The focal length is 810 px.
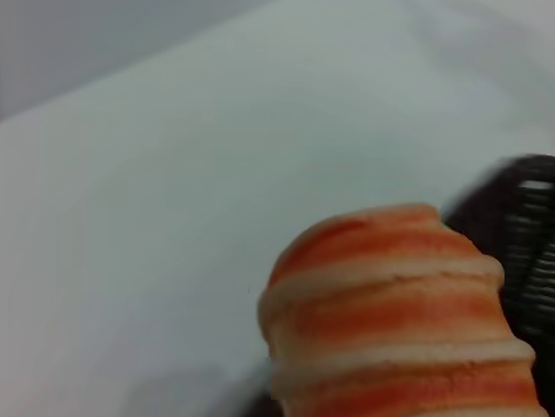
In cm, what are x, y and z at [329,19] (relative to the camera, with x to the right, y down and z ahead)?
(4.8, -17.4, 74.2)

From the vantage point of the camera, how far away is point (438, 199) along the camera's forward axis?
603mm

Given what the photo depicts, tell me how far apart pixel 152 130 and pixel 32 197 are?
0.370ft

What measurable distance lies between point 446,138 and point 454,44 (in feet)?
0.428

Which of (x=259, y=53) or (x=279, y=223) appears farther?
(x=259, y=53)

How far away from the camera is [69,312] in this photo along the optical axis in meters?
0.490

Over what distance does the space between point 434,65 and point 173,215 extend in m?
0.287

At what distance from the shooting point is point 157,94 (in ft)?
2.112

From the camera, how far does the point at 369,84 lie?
2.242ft

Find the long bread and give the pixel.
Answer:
(402,361)

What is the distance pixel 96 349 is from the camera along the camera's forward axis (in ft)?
1.561

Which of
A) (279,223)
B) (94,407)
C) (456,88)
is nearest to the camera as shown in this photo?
(94,407)

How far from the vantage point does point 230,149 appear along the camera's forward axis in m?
0.614

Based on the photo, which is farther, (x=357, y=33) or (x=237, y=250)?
(x=357, y=33)

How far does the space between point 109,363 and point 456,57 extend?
420mm

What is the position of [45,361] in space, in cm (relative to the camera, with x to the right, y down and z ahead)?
(-13.4, 8.9, 46.5)

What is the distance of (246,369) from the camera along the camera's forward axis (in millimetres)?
481

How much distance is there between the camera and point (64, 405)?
44.9 cm
